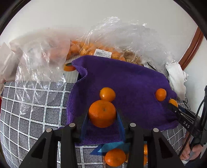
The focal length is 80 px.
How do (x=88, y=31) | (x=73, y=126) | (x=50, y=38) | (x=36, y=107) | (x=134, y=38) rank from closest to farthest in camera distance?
(x=73, y=126)
(x=36, y=107)
(x=50, y=38)
(x=88, y=31)
(x=134, y=38)

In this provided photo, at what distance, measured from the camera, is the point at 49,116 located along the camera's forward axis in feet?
0.445

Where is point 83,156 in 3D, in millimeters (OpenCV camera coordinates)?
(-37, 128, 110)

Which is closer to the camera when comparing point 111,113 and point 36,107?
point 111,113

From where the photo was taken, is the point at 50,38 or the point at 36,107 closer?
the point at 36,107

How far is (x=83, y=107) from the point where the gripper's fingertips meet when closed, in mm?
43

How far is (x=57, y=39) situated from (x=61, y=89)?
0.170 m

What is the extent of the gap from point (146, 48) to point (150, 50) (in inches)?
0.84

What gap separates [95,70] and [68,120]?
149 mm

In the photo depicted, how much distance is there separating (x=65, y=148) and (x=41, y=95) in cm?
16.0

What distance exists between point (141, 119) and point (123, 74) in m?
0.146

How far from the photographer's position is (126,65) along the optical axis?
0.234 meters

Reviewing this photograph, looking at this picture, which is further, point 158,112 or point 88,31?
point 88,31

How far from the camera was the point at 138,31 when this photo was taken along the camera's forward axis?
9.37 inches

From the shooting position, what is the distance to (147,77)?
259mm

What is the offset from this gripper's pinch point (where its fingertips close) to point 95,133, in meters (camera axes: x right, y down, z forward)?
(-0.013, 0.047, 0.003)

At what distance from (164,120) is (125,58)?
26.2 centimetres

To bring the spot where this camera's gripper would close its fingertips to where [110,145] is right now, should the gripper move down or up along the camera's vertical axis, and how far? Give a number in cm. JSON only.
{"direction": "down", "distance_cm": 7.8}

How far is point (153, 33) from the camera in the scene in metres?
0.248

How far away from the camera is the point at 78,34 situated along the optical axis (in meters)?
0.242

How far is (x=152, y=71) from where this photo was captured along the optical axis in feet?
0.830

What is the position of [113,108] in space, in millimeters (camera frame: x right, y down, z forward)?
(16, 27, 110)

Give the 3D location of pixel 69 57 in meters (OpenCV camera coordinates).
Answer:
(-0.113, -0.112, 0.244)

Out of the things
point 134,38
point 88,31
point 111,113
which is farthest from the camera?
point 134,38

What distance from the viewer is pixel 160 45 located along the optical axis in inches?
9.67

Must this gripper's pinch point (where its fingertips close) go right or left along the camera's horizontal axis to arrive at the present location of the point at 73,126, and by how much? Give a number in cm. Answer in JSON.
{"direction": "left", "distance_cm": 3.0}

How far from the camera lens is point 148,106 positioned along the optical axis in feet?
0.646
